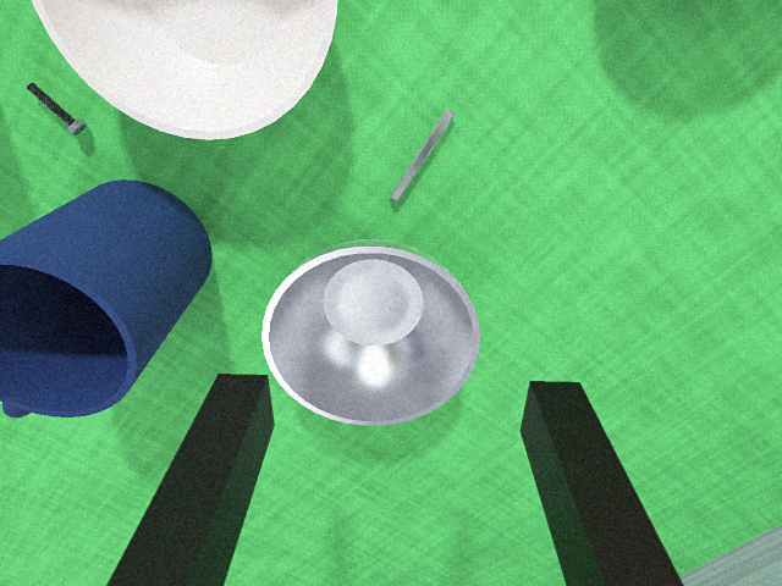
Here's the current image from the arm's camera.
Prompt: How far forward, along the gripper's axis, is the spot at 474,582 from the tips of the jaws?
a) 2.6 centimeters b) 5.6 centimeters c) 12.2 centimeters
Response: c) 12.2 centimeters

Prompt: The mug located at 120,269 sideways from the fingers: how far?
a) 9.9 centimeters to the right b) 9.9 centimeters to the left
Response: b) 9.9 centimeters to the left

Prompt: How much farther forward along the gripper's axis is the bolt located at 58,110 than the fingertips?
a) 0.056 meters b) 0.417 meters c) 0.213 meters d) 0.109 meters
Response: d) 0.109 meters

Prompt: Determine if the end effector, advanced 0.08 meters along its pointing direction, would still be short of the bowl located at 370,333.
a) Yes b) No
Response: a) Yes

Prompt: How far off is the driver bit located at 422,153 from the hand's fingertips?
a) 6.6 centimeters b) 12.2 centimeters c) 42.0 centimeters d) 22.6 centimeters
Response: b) 12.2 centimeters

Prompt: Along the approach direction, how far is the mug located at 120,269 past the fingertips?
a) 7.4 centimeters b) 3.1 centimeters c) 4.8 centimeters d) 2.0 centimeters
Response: c) 4.8 centimeters

